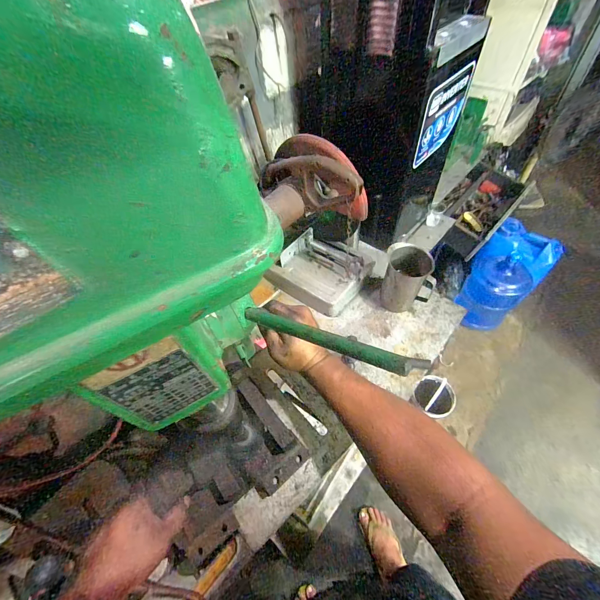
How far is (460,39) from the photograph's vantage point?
721mm

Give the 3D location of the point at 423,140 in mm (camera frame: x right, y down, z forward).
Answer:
(353, -455, 852)

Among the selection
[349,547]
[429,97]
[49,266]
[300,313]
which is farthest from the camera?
[349,547]

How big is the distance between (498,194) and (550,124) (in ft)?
3.224

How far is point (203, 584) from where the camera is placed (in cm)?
75.6

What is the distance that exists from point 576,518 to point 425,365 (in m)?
1.075

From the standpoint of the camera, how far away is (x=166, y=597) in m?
0.732

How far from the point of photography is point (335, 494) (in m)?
0.718

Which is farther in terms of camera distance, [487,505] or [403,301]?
[403,301]

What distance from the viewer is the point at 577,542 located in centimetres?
117.9

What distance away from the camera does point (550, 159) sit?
212.2cm

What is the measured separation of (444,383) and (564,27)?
1.818 meters

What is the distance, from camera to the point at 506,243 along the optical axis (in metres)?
1.575

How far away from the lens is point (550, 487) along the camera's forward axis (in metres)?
1.286

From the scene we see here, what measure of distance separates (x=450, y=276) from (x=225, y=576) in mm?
1743

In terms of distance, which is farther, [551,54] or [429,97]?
[551,54]

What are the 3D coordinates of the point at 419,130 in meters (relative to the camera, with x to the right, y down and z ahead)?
(0.327, -0.464, 0.816)

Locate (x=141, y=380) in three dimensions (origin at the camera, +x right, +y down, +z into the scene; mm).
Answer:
(-109, 55, 205)

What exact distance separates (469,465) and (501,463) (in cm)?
141.1

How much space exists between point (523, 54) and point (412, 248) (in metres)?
1.387

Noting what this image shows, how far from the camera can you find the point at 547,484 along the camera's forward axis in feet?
4.249

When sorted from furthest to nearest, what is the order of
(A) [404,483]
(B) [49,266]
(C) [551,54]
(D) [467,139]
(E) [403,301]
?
(C) [551,54], (D) [467,139], (E) [403,301], (A) [404,483], (B) [49,266]

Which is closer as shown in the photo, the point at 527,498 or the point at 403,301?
the point at 403,301
